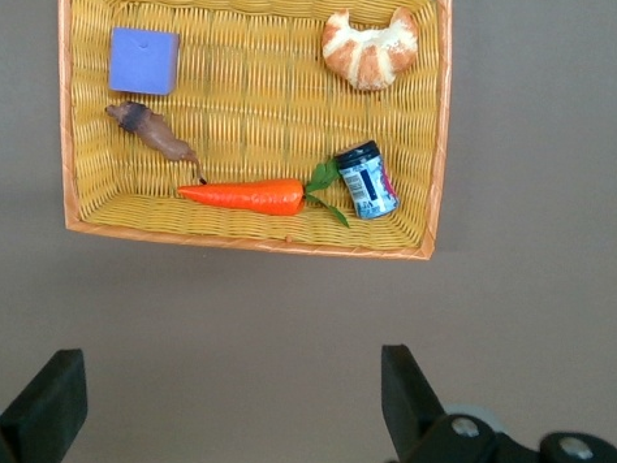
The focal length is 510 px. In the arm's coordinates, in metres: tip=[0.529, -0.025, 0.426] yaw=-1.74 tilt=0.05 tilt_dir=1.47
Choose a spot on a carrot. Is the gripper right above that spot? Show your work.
Carrot: at (281, 195)
Going straight down, the gripper lands at: (272, 181)
Error right in the image ≈ 0.011 m
Error up in the image ≈ -0.014 m
Image right, in the arm's axes = (cos(yaw), sin(yaw)) = (cos(-1.74), sin(-1.74)) = (-0.168, -0.986)
Image up, in the arm's axes = (-sin(yaw), cos(yaw)) = (0.986, -0.168)
Move = error right × image right + error up × image up = 0.011 × (-0.168, -0.986) + (-0.014) × (0.986, -0.168) = (-0.016, -0.008) m
New position = tip + move = (0.529, -0.025) + (-0.016, -0.008) = (0.513, -0.033) m
Distance to move = √((-0.016)² + (-0.008)²) = 0.018 m
Lined up (within 0.02 m)? 0.018 < 0.02, so yes
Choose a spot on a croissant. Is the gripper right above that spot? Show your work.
Croissant: at (367, 57)
Going straight down, the gripper lands at: (272, 181)
Error right in the image ≈ 0.100 m
Error up in the image ≈ 0.131 m
Image right, in the arm's axes = (cos(yaw), sin(yaw)) = (cos(-1.74), sin(-1.74)) = (-0.168, -0.986)
Image up, in the arm's axes = (-sin(yaw), cos(yaw)) = (0.986, -0.168)
Move = error right × image right + error up × image up = 0.100 × (-0.168, -0.986) + 0.131 × (0.986, -0.168) = (0.112, -0.121) m
New position = tip + move = (0.529, -0.025) + (0.112, -0.121) = (0.641, -0.146) m
Distance to move = √(0.112² + (-0.121)²) = 0.165 m
Lined up (within 0.02 m)? 0.165 ≥ 0.02, so no
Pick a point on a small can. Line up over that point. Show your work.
Small can: at (362, 169)
Going straight down, the gripper lands at: (272, 181)
Error right in the image ≈ 0.097 m
Error up in the image ≈ 0.015 m
Image right, in the arm's axes = (cos(yaw), sin(yaw)) = (cos(-1.74), sin(-1.74)) = (-0.168, -0.986)
Image up, in the arm's axes = (-sin(yaw), cos(yaw)) = (0.986, -0.168)
Move = error right × image right + error up × image up = 0.097 × (-0.168, -0.986) + 0.015 × (0.986, -0.168) = (-0.002, -0.098) m
New position = tip + move = (0.529, -0.025) + (-0.002, -0.098) = (0.527, -0.123) m
Distance to move = √((-0.002)² + (-0.098)²) = 0.098 m
Lined up before the move (within 0.02 m)? 0.098 ≥ 0.02, so no
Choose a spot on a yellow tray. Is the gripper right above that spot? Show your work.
Yellow tray: at (258, 104)
Going straight down, the gripper lands at: (272, 181)
Error right in the image ≈ -0.015 m
Error up in the image ≈ 0.086 m
Image right, in the arm's axes = (cos(yaw), sin(yaw)) = (cos(-1.74), sin(-1.74)) = (-0.168, -0.986)
Image up, in the arm's axes = (-sin(yaw), cos(yaw)) = (0.986, -0.168)
Move = error right × image right + error up × image up = -0.015 × (-0.168, -0.986) + 0.086 × (0.986, -0.168) = (0.087, 0.000) m
New position = tip + move = (0.529, -0.025) + (0.087, 0.000) = (0.616, -0.025) m
Distance to move = √(0.087² + 0.000²) = 0.087 m
Lined up (within 0.02 m)? 0.087 ≥ 0.02, so no
